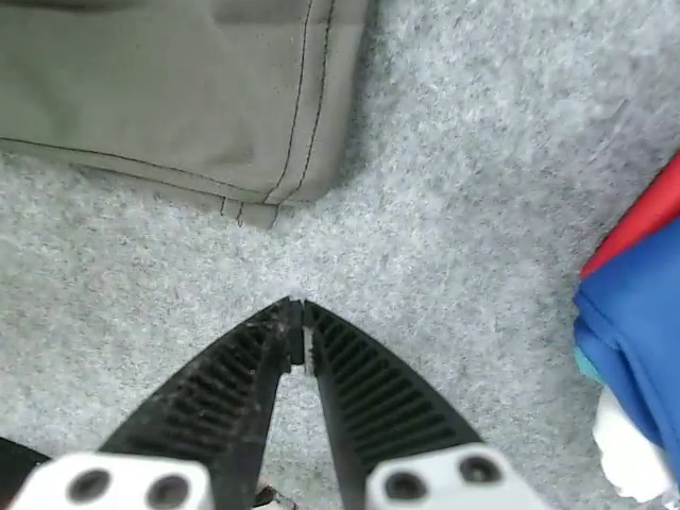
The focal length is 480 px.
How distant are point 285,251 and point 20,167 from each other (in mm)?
103

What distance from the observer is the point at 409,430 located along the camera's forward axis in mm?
88

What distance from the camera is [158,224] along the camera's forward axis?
189 millimetres

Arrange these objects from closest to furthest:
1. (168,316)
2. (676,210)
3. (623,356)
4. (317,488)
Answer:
(623,356) < (676,210) < (168,316) < (317,488)

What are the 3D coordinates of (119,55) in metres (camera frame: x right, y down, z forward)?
(-0.071, -0.064, 0.160)

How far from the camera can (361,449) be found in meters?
0.09

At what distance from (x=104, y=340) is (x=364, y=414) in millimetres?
164

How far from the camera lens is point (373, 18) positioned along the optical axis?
0.15 meters

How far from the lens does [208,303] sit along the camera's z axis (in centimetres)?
20.5

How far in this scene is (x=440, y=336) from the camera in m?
0.21

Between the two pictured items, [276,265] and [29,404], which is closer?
[276,265]

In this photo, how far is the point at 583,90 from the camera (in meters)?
0.16

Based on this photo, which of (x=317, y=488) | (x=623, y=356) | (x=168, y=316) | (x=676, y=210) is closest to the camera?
(x=623, y=356)

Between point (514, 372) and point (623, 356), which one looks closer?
point (623, 356)

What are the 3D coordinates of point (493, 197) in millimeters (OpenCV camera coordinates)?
(59, -19, 178)

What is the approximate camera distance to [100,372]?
22.4 centimetres

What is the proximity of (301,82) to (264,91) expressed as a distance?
1.3 centimetres

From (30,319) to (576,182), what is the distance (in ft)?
0.75

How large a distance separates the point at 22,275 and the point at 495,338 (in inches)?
7.90

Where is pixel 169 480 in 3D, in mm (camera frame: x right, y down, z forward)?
(-25, 35, 73)

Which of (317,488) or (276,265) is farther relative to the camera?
(317,488)

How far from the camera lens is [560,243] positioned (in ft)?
0.61

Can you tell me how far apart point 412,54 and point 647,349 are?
4.39 inches
